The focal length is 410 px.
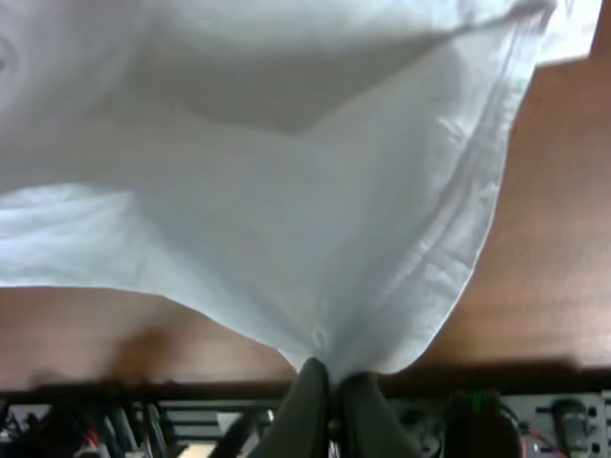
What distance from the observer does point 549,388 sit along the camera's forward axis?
0.343m

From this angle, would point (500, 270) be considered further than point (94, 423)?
No

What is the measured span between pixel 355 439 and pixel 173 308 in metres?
0.446

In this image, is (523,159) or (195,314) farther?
(195,314)

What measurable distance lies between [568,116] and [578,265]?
0.120m

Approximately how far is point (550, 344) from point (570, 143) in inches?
6.76

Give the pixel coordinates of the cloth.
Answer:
(250, 191)

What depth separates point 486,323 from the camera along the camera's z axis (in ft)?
1.175

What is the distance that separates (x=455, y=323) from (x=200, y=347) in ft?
0.919

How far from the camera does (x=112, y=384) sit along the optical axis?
21.24 inches

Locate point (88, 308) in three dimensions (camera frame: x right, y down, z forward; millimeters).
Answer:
(-263, 97, 520)

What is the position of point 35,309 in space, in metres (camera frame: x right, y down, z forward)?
(-0.347, 0.104, 0.554)

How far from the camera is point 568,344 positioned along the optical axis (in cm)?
33.8

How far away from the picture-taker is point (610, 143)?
293mm

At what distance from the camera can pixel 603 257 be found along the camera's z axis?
0.313 metres

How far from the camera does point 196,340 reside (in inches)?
18.67

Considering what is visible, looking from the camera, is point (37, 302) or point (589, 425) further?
point (37, 302)

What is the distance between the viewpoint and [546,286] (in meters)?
0.333
